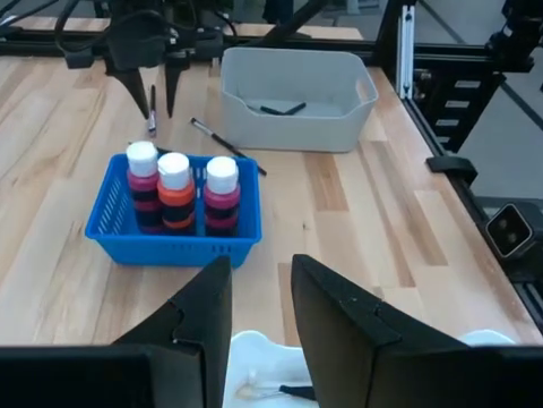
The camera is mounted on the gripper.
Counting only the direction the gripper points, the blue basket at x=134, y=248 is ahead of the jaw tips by 20.0 cm.
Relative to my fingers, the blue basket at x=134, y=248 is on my left.
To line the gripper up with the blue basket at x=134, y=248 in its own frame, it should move 10.0 cm to the left and 9.2 cm down.
